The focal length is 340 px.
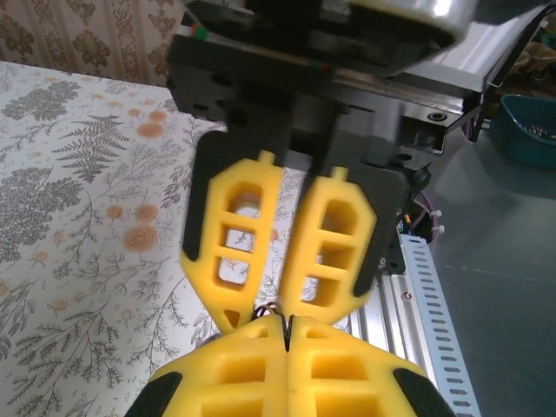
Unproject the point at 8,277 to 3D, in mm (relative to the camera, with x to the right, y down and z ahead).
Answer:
(-288, 72, 353)

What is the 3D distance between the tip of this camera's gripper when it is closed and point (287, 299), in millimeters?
12

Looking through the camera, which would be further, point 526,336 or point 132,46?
point 132,46

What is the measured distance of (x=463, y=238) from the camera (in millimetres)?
500

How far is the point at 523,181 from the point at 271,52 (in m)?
0.689

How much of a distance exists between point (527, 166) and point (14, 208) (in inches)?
33.43

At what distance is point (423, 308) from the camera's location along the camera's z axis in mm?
410

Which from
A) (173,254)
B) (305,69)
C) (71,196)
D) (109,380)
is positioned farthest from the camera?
(71,196)

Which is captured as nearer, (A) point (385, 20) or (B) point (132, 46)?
(A) point (385, 20)

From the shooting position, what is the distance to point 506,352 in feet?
1.280

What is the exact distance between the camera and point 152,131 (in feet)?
1.794

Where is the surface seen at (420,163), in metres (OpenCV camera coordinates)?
(0.055, -0.018, 0.134)

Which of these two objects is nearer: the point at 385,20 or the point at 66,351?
the point at 385,20

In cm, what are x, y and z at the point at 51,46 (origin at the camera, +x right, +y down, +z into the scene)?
(-44.2, -31.3, 64.6)

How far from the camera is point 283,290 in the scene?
106mm

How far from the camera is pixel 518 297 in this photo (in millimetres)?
443

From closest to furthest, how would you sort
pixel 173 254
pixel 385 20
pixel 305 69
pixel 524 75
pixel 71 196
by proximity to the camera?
pixel 385 20
pixel 305 69
pixel 173 254
pixel 71 196
pixel 524 75

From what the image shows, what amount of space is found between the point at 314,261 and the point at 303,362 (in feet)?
0.133

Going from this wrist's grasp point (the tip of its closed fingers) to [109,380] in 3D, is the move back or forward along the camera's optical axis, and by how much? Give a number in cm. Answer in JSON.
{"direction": "forward", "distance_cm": 21.3}

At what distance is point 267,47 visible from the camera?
98 millimetres

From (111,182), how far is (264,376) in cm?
46.3

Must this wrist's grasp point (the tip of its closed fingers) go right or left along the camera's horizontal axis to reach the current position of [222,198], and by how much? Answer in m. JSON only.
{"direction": "left", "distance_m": 0.019}

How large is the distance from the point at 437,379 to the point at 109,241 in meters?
0.400

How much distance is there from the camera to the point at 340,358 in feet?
0.234

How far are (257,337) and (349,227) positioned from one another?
0.151ft

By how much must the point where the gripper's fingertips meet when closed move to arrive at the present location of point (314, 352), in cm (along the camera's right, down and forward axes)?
(0.5, -0.4, -2.3)

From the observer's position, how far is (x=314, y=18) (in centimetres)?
6.5
